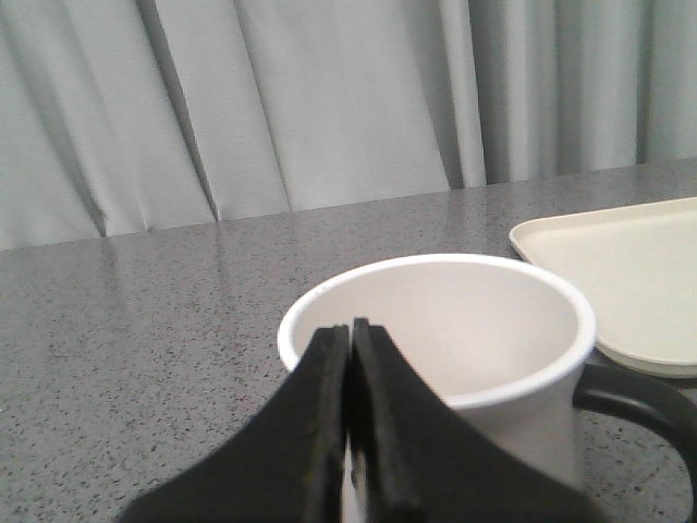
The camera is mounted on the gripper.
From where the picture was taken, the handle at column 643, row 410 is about thirteen centimetres away.
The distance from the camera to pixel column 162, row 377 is thirty-two centimetres.
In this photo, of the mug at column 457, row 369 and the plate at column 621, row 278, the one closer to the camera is the mug.
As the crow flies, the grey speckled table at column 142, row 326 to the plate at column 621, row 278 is thirty-four centimetres.
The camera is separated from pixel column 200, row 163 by sixty-two centimetres.
